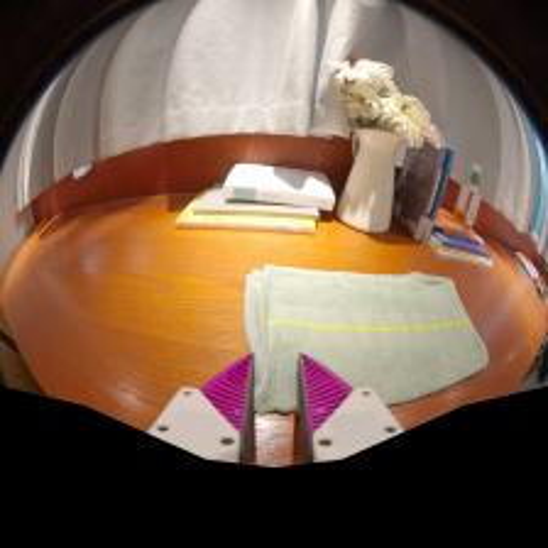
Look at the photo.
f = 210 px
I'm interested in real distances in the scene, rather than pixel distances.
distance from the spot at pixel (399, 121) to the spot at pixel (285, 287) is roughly 313 mm
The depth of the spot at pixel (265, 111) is 378 mm.
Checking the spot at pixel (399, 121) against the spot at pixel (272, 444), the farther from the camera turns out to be the spot at pixel (399, 121).
